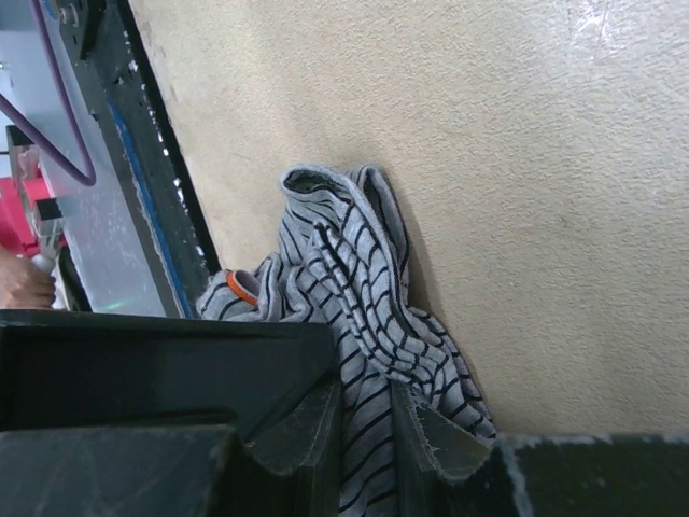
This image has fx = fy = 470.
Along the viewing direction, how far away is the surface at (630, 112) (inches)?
The surface at (630, 112) appears at a camera distance of 3.0 inches.

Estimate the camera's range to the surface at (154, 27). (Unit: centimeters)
The distance between the lens and the surface at (154, 27) is 24.2 centimeters.

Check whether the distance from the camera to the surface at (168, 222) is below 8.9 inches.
No.

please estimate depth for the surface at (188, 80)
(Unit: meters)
The surface at (188, 80) has a depth from the camera of 0.225 meters.

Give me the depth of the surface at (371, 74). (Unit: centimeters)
The camera is separated from the surface at (371, 74) by 12.6 centimeters.

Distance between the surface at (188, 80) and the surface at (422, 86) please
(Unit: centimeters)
Measured point to point, the surface at (188, 80) and the surface at (422, 86) are 15.1 centimeters apart.

